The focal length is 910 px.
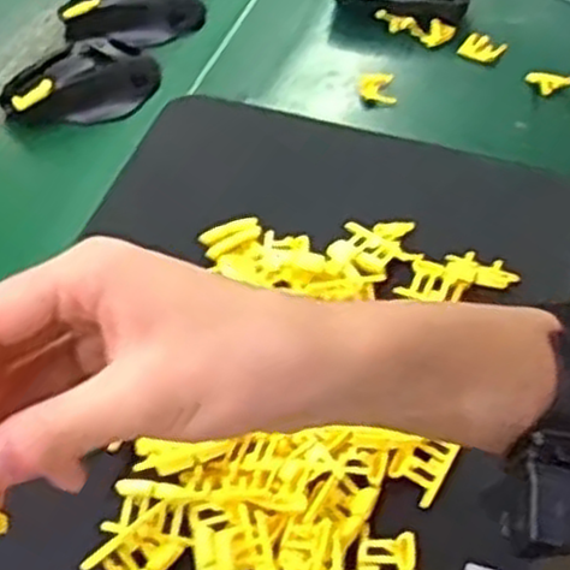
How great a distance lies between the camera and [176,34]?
73.9 centimetres

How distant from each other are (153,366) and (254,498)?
0.165 metres

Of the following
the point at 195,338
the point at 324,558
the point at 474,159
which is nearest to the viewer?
the point at 195,338

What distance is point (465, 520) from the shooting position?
0.450 meters

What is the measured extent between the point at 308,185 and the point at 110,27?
211mm

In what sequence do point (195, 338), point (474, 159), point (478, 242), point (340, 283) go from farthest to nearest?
point (478, 242) → point (474, 159) → point (340, 283) → point (195, 338)

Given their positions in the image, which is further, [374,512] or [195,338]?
[374,512]

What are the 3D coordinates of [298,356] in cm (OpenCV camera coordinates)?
(0.5, 2.4, 30.7)

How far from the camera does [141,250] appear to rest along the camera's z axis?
32.4 centimetres

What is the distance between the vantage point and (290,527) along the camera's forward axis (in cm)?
43.8

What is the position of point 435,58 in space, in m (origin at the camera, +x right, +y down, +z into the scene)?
(0.121, -0.181, 0.715)

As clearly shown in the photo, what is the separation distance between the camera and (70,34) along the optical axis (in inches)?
29.56

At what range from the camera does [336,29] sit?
2.398 ft

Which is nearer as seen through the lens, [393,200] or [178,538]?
[178,538]

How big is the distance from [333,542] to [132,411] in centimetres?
16.7

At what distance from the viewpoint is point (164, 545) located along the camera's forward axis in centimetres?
43.7

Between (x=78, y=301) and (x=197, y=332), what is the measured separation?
0.143ft

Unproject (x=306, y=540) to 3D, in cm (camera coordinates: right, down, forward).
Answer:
(1.0, 11.8, 43.0)

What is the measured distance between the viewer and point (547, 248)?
0.681m

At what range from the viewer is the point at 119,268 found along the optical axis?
31.5 centimetres

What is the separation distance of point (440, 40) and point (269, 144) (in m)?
0.173

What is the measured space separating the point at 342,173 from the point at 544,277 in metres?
0.177

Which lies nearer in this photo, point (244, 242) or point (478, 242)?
point (244, 242)
